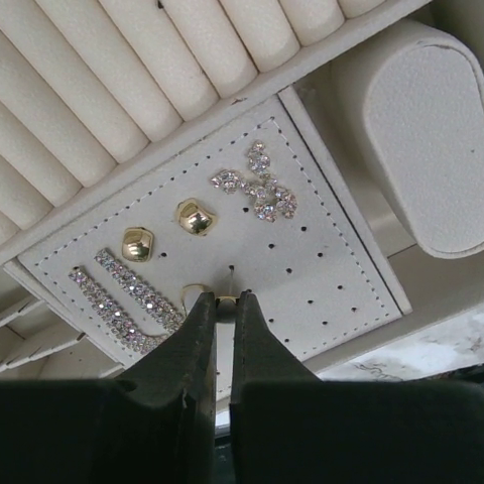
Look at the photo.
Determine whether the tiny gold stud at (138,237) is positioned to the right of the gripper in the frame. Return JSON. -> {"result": false}
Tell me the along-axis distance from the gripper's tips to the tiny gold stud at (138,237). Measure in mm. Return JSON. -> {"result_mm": 12}
